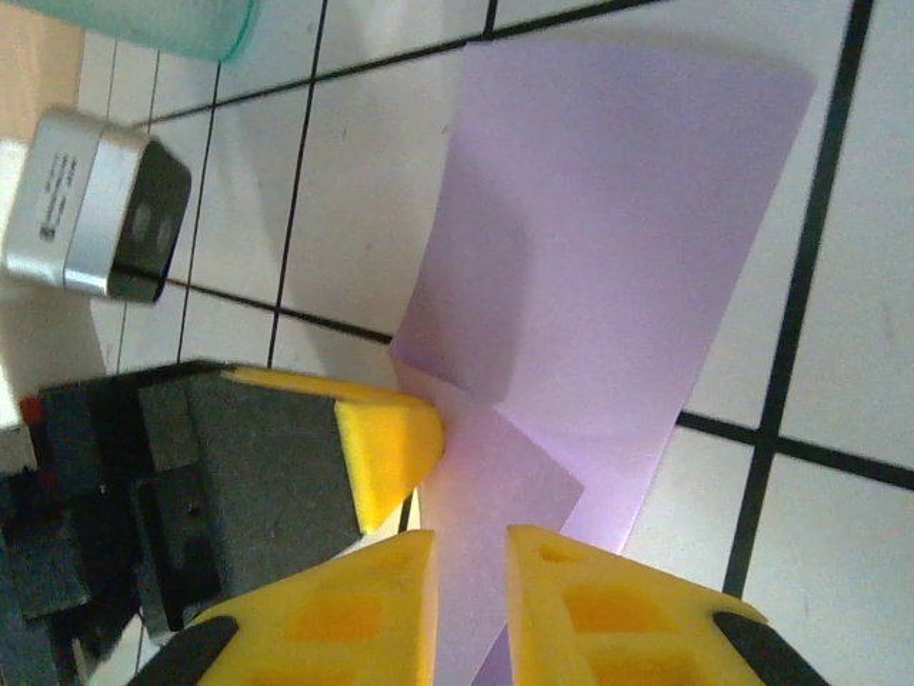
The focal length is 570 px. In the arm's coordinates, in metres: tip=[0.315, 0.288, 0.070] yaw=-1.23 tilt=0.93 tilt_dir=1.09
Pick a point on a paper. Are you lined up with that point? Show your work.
Paper: at (614, 170)
Going straight down, the gripper lands at: (629, 518)
Offset right in the image: about 0.005 m (as if seen from straight overhead; perspective puts the point's pixel left of the landing spot)
Offset up in the image: about 0.085 m
Image right, in the arm's axes = (cos(yaw), sin(yaw)) = (cos(-1.23), sin(-1.23)) = (0.334, -0.942)
Image up, in the arm's axes = (-sin(yaw), cos(yaw)) = (0.942, 0.334)
Move = offset right * image right + offset up * image up = 0.005 * (0.334, -0.942) + 0.085 * (0.942, 0.334) = (0.082, 0.024) m
Target = tip + move = (0.315, 0.288) + (0.082, 0.024) = (0.397, 0.312) m
Length of the move = sqrt(0.082^2 + 0.024^2) = 0.085 m
Lined up (within 0.02 m)? 0.085 >= 0.02, so no
